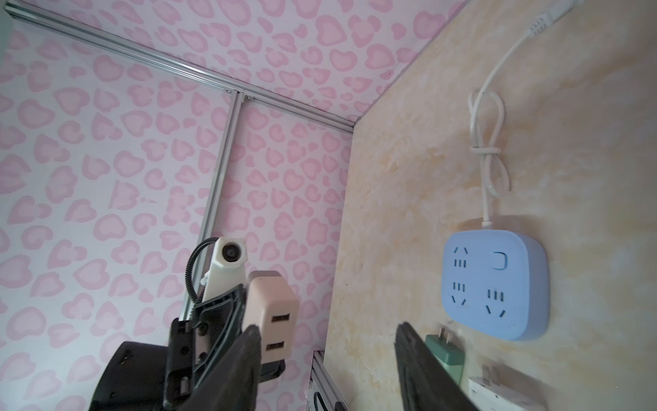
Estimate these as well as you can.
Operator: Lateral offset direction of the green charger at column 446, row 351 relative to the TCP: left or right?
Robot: right
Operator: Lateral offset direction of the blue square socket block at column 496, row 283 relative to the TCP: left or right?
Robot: right
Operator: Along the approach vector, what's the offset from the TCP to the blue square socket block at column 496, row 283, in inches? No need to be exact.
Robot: 4 inches
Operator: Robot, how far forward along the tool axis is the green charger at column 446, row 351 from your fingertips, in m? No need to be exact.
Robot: 0.11 meters
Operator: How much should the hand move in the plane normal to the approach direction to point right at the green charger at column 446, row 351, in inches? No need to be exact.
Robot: right: 6 inches, then down: 7 inches
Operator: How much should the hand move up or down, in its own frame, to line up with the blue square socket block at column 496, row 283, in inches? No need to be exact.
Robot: down: 3 inches
